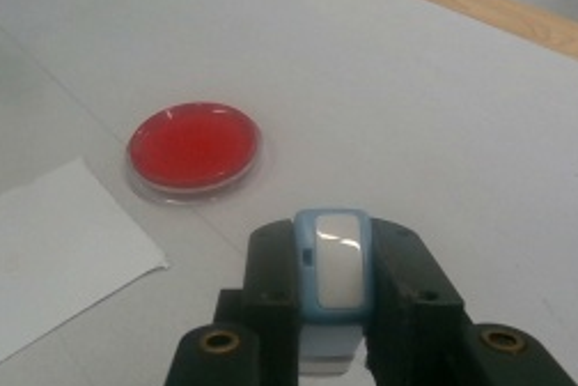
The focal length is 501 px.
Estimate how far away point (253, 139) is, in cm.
29.4
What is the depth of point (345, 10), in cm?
43.2
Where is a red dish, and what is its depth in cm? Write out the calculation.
Pixel: (193, 145)
Edge pixels: (129, 157), (259, 139)
Apparent size = √((259 - 129)² + (157 - 139)²) = 131 px
Real size ≈ 7.6 cm
Depth = focal length · real size / apparent size = 501 · 7.6 / 131 = 29.1 cm
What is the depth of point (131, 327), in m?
0.231
